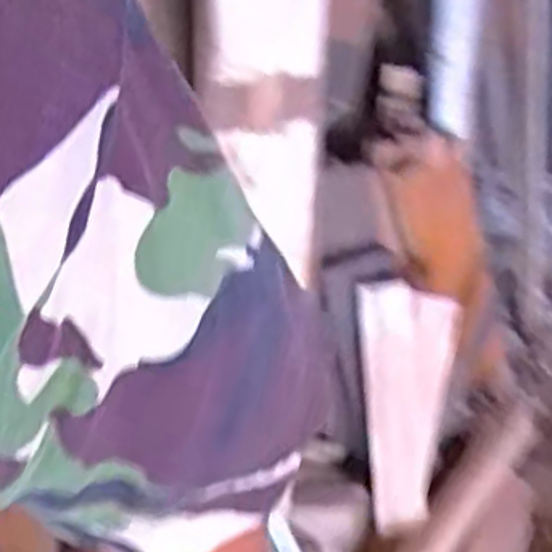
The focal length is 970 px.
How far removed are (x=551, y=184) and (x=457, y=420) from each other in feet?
2.732

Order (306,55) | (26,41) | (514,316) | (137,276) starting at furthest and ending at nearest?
(514,316) > (306,55) > (137,276) > (26,41)

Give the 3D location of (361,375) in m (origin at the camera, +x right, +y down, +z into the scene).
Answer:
(0.121, 0.143, 1.407)

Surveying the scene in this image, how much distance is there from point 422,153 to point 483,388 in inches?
17.62

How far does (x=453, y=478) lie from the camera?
60.26 inches

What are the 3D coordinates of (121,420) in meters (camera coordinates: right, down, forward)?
(-0.040, 0.037, 0.246)

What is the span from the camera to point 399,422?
4.647 ft

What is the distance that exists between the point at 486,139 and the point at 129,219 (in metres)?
2.002

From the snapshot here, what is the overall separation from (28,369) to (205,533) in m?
0.117

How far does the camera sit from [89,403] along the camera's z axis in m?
0.220

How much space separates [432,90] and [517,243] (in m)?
0.576

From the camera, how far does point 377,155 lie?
4.934 feet

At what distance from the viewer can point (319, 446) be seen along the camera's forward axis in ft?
5.031

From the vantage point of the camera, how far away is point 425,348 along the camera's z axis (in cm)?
141.5

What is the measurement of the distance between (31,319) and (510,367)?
1.677 meters

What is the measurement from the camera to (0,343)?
0.185m

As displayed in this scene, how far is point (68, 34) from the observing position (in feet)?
0.567

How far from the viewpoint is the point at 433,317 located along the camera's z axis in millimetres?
1414

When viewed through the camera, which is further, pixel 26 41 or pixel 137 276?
pixel 137 276

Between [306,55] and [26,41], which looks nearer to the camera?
[26,41]

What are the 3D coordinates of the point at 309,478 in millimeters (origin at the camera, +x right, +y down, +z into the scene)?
(51, 314, 1514)

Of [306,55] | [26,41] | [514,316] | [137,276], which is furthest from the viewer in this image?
[514,316]
